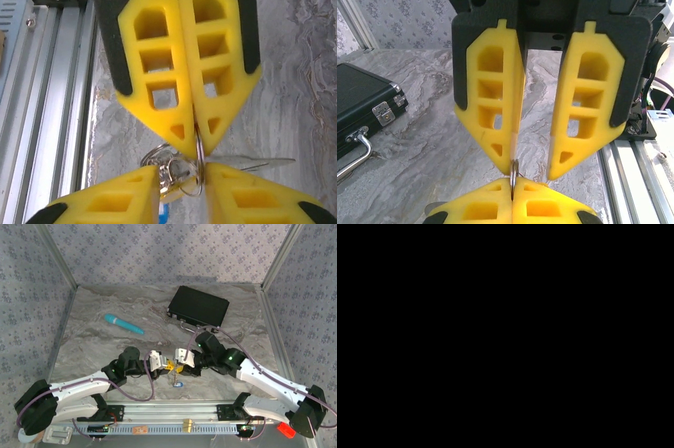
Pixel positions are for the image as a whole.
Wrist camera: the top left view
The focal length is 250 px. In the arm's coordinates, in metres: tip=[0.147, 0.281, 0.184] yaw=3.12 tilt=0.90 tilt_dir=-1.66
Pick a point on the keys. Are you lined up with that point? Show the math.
Keys: at (243, 162)
Spot straight below the gripper: (169, 194)
Error right in the picture ≈ 0.076 m
Error up in the picture ≈ 0.029 m
Picture right, in the arm's axes = (cos(yaw), sin(yaw)) = (cos(3.12), sin(3.12)) = (-1.000, 0.022)
Picture up, in the arm's axes = (-sin(yaw), cos(yaw)) = (-0.022, -1.000)
Move = error right × picture right + error up × picture up = 0.076 × (-1.000, 0.022) + 0.029 × (-0.022, -1.000) = (-0.077, -0.027) m
Target = tip + move = (0.147, 0.281) + (-0.077, -0.027) = (0.070, 0.254) m
Distance to move = √((-0.077)² + (-0.027)²) = 0.082 m
Lined up (within 0.02 m)? 0.082 ≥ 0.02, so no
